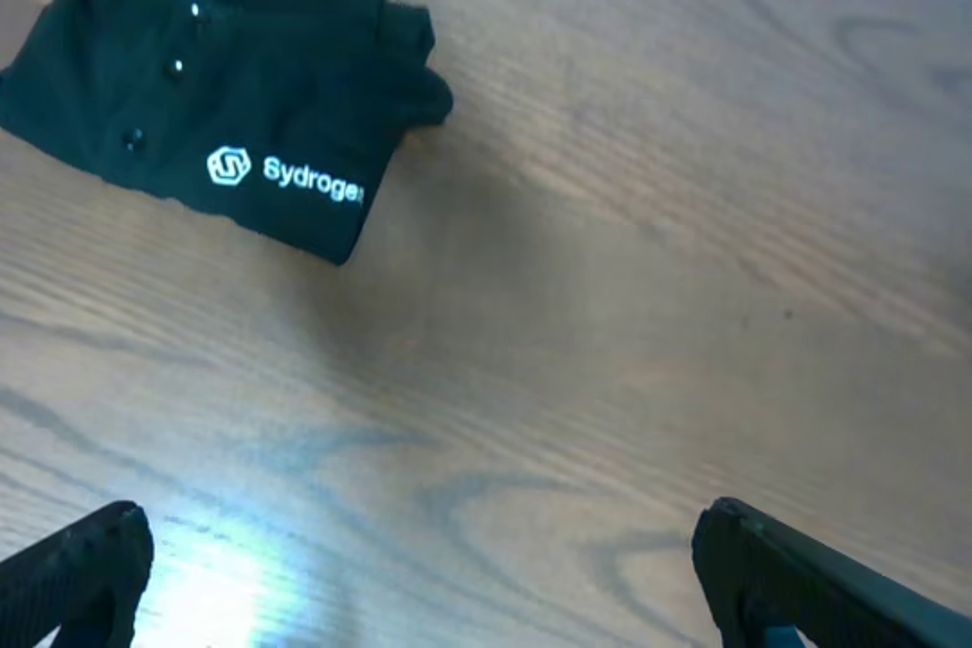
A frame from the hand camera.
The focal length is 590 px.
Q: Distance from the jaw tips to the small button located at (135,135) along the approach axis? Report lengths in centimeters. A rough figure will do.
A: 26 cm
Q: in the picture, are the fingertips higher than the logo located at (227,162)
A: no
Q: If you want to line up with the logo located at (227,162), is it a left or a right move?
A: left
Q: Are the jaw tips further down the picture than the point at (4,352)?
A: yes
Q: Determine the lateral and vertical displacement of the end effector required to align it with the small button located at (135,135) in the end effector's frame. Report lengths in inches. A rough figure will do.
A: left 6 in, up 1 in
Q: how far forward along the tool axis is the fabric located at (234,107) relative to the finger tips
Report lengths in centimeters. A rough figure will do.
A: 28 cm
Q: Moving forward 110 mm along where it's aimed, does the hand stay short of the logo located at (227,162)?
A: yes
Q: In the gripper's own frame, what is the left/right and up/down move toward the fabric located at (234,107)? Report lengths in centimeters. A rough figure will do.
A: left 11 cm, up 4 cm
